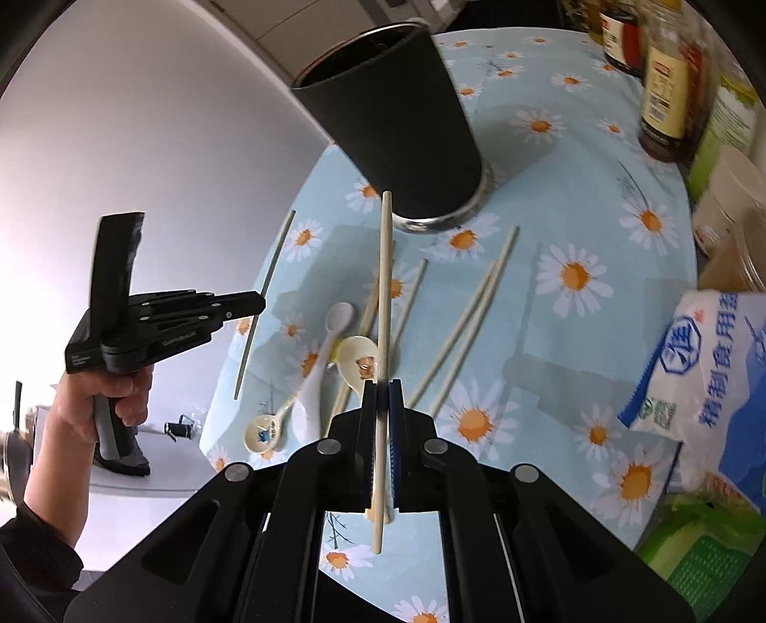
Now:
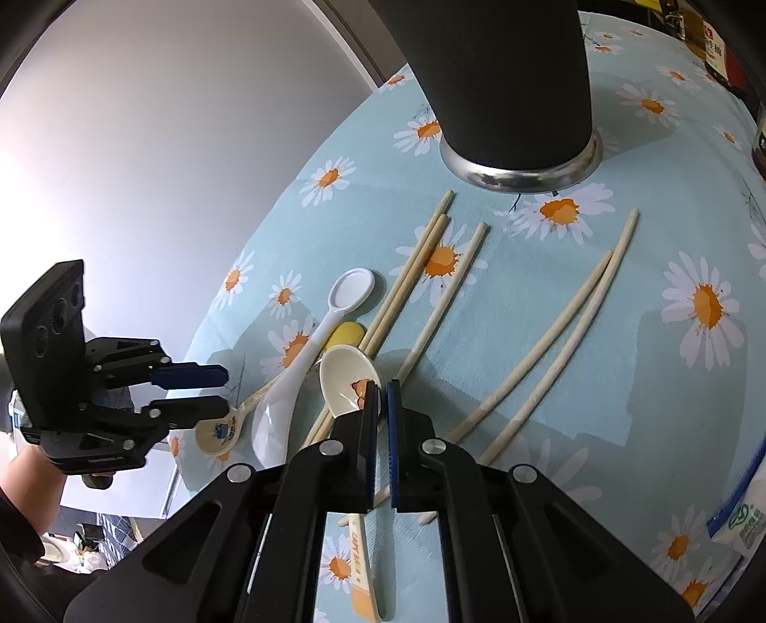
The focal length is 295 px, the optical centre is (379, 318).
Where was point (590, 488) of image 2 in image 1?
[510, 402]
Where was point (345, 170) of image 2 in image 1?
[315, 230]
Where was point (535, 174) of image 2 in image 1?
[446, 216]
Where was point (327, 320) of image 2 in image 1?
[328, 340]
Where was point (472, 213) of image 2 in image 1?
[407, 253]
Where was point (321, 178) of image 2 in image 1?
[298, 237]
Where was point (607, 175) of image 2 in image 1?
[496, 203]
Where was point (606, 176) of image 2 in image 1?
[495, 204]
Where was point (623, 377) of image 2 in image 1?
[514, 333]
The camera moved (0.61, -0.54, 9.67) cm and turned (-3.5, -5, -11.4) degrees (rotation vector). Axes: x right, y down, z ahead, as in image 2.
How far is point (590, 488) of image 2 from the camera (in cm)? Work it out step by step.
In image 1: (510, 402)
Lens distortion: too large to triangulate
Estimated depth: about 8.4 cm
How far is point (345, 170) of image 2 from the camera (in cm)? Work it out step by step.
In image 1: (315, 230)
Lens distortion: too large to triangulate
Estimated depth: about 23.6 cm
